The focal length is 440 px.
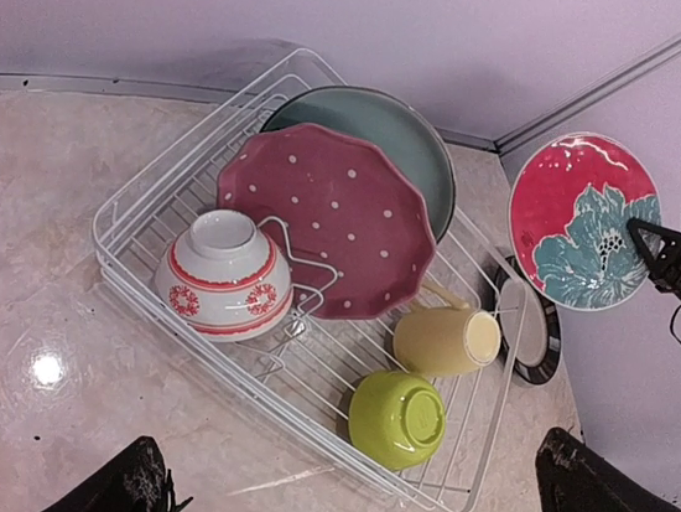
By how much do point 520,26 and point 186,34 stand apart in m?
0.429

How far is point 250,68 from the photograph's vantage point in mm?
480

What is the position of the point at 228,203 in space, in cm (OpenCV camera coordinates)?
(-10.0, -4.6, 38.2)

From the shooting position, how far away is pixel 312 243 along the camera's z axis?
383mm

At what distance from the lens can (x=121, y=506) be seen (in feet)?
0.242

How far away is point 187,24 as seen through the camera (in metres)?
0.378

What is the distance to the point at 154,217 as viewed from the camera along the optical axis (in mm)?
373

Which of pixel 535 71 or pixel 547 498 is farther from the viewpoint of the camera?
pixel 535 71

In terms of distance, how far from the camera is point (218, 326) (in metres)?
0.296

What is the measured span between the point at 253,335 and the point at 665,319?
775 mm

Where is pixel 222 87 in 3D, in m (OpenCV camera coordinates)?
(-0.146, -0.206, 0.498)

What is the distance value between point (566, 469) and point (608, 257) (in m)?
0.483

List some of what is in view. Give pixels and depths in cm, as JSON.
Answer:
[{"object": "pink-dotted plate", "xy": [328, 220], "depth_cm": 36.8}, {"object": "pale yellow cup", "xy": [448, 341], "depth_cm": 42.6}, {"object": "teal plate", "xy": [411, 145], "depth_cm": 35.3}, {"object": "lime green bowl", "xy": [396, 418], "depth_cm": 39.2}, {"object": "small red-white bowl", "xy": [222, 275], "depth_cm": 29.3}]

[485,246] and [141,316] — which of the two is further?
[485,246]

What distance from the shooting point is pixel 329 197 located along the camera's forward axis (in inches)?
13.98

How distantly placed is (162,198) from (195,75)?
0.165 meters

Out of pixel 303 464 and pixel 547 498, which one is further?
pixel 303 464

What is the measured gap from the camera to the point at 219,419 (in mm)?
365
